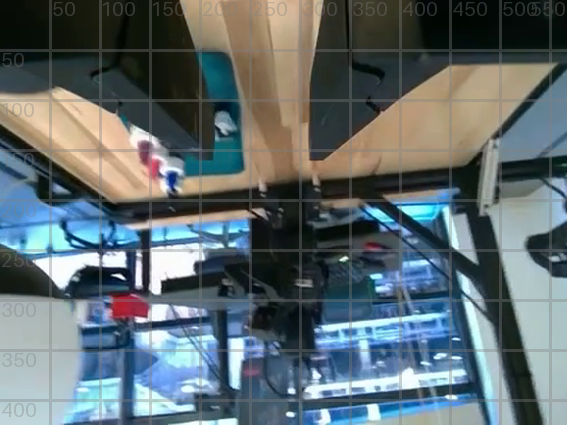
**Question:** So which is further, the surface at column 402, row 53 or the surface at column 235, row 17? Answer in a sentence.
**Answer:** Between the surface at column 402, row 53 and the surface at column 235, row 17, the one lying at greater depth is the surface at column 235, row 17.

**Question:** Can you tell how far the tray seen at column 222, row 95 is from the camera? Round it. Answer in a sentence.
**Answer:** From the viewpoint of this photo, the tray seen at column 222, row 95 is 39 centimeters away.

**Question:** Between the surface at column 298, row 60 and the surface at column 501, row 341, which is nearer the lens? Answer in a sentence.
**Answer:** When the surface at column 501, row 341 and the surface at column 298, row 60 are compared by distance to the camera, the closer is the surface at column 298, row 60.

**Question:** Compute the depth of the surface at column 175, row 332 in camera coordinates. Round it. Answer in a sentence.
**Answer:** The scene depth at the surface at column 175, row 332 is 337 centimeters.

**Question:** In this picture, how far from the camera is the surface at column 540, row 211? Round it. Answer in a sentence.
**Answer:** The camera sees the surface at column 540, row 211 at a depth of 305 centimeters.

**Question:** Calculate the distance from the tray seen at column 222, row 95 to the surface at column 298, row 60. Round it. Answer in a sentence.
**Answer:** Going straight from the tray seen at column 222, row 95 to the surface at column 298, row 60 covers 11 centimeters.

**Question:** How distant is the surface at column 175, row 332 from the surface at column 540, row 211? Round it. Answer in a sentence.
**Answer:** The segment joining the surface at column 540, row 211 and the surface at column 175, row 332 has a length of 323 centimeters.

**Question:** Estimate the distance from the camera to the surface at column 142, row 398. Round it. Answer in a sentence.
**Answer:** The estimated depth of the surface at column 142, row 398 from the camera is 328 centimeters.

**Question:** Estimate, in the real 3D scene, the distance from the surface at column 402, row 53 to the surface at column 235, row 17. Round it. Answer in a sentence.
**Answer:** In the real scene, the surface at column 402, row 53 and the surface at column 235, row 17 are separated by 38 centimeters, point to point.

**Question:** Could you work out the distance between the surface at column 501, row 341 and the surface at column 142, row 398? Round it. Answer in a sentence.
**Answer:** Taking depth into account, the surface at column 501, row 341 and the surface at column 142, row 398 are 334 centimeters apart.

